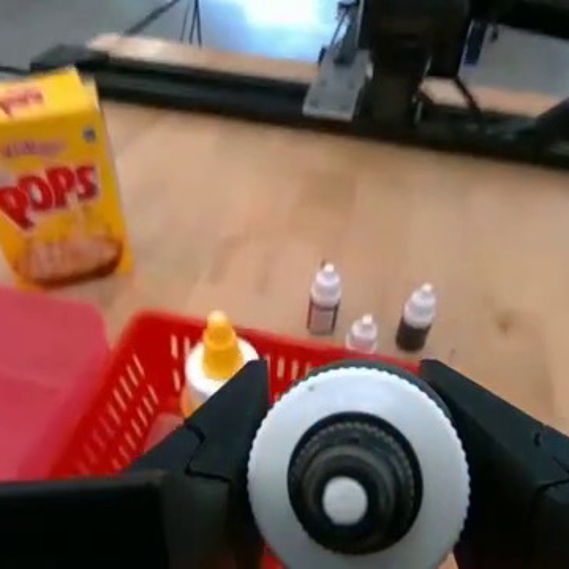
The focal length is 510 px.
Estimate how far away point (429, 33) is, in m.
0.446
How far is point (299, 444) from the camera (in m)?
0.066
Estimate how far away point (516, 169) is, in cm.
48.1
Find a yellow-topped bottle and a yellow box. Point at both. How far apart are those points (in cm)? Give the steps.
Yellow-topped bottle: at (223, 353), depth ≈ 17.4 cm
Yellow box: at (27, 128), depth ≈ 26.0 cm
Difference in the image plane ≈ 15.4 cm
Depth difference = 26.0 - 17.4 = 8.6 cm
Straight-line distance = √(difference in the image plane² + depth difference²) = √(15.4² + 8.6²) = 17.6 cm
